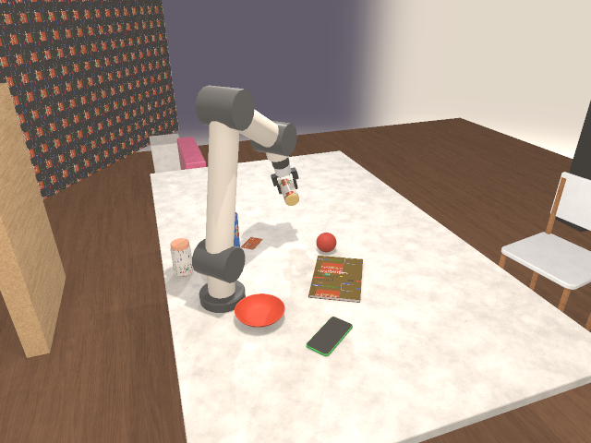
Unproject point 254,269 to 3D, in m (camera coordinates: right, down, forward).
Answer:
(-0.144, 0.166, 1.528)

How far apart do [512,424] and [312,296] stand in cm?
132.9

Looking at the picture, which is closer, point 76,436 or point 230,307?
point 230,307

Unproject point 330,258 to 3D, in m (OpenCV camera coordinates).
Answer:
(0.124, 0.134, 1.562)

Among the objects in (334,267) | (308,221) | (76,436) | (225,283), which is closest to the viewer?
(225,283)

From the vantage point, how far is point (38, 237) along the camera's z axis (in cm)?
256.9

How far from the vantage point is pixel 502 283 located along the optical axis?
1440 millimetres

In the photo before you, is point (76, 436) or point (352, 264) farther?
point (76, 436)

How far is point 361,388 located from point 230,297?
0.48m

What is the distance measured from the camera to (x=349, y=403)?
3.358 feet

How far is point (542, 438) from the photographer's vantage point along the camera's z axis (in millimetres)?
1942

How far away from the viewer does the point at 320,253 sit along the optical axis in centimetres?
161.7

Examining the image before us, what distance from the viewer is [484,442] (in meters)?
1.93

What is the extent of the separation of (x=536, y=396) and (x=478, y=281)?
1.504ft

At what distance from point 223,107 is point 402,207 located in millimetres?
1093

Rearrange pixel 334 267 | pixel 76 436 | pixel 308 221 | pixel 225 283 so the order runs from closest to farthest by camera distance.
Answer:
1. pixel 225 283
2. pixel 334 267
3. pixel 308 221
4. pixel 76 436

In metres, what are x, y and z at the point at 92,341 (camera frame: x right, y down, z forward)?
(-1.166, 0.688, 2.513)

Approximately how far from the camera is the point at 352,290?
4.581 feet

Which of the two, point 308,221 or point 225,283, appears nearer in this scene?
point 225,283

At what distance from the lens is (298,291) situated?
4.634ft

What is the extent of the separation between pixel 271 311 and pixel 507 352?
0.66 meters

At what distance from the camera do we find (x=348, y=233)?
175.3cm

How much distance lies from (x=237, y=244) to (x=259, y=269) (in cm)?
14.0
